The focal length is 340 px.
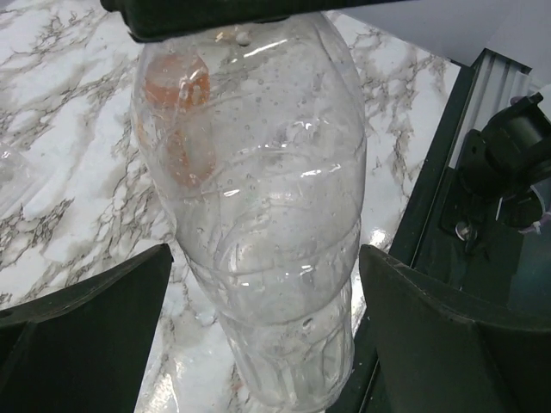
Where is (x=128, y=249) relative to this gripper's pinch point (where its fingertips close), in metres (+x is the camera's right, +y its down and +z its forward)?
(-0.169, 0.026, 0.245)

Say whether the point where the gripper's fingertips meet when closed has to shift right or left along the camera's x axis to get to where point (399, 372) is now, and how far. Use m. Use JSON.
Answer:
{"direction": "right", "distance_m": 0.044}

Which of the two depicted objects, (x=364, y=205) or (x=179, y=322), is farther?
(x=364, y=205)

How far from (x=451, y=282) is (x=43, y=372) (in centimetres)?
45.0

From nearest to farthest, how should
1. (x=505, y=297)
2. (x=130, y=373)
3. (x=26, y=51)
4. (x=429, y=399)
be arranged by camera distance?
(x=429, y=399) < (x=130, y=373) < (x=505, y=297) < (x=26, y=51)

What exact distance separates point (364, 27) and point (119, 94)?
45.3 cm

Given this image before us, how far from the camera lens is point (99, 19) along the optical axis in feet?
1.817

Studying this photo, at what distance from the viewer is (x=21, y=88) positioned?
47.5cm

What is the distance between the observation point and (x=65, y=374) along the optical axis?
0.077 m

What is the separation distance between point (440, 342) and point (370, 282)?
0.057 meters

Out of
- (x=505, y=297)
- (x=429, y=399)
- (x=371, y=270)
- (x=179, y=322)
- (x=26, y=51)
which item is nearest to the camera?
(x=429, y=399)

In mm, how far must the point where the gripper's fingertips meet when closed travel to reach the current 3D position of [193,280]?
263

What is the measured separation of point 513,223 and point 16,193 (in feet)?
2.154

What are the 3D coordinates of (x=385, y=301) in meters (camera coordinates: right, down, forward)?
(0.037, 0.031, 0.115)

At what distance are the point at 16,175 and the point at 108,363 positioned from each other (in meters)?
0.432

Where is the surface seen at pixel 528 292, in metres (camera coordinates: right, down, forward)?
(0.323, 0.106, 0.430)

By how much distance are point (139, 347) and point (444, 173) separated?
499 millimetres

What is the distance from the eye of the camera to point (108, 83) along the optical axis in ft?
1.632

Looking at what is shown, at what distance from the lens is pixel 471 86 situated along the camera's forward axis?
59.8 centimetres

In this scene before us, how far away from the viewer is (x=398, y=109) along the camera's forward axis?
0.547 meters

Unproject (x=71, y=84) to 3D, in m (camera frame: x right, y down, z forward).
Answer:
(-0.302, -0.185, 0.489)

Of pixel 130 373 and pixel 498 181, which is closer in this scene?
pixel 130 373

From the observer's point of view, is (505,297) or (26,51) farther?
(26,51)

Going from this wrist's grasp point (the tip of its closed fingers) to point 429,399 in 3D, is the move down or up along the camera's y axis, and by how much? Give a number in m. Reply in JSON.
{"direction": "down", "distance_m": 0.028}

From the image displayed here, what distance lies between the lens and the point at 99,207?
0.411 m

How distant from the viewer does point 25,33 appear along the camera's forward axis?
0.520 m

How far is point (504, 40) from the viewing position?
606 mm
